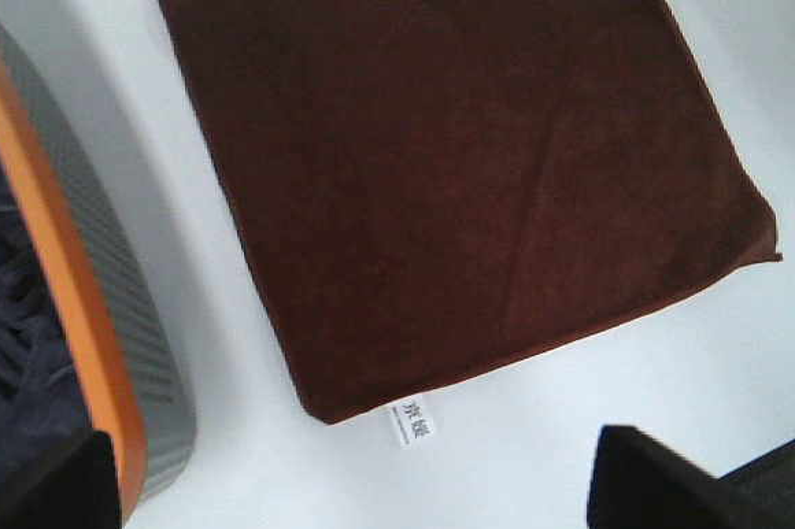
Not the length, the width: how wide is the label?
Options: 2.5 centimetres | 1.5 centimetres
2.5 centimetres
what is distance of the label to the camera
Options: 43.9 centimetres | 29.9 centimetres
43.9 centimetres
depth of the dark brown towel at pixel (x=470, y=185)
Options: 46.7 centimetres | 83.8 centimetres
46.7 centimetres
